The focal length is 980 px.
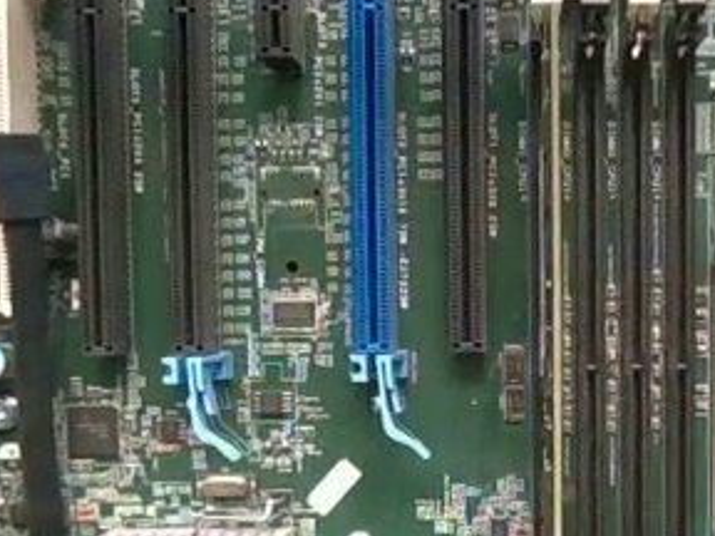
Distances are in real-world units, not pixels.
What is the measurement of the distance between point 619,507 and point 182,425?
10.3 cm

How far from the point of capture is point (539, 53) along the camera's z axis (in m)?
0.218

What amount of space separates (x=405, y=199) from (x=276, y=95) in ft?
0.124

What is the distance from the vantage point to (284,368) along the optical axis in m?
0.230

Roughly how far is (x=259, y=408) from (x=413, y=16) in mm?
96

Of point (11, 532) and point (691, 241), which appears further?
point (11, 532)

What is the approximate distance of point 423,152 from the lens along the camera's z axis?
0.227 m

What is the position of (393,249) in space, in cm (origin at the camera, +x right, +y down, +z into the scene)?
(0.9, -0.4, 22.2)

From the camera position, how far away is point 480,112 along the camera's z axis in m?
0.221

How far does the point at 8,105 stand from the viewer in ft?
0.743

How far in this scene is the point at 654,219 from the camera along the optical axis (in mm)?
218

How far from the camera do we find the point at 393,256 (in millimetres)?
222

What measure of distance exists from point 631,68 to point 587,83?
0.011 m

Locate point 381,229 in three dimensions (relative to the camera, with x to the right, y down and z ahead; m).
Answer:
(0.006, -0.008, 0.217)

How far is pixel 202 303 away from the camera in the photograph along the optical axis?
225mm
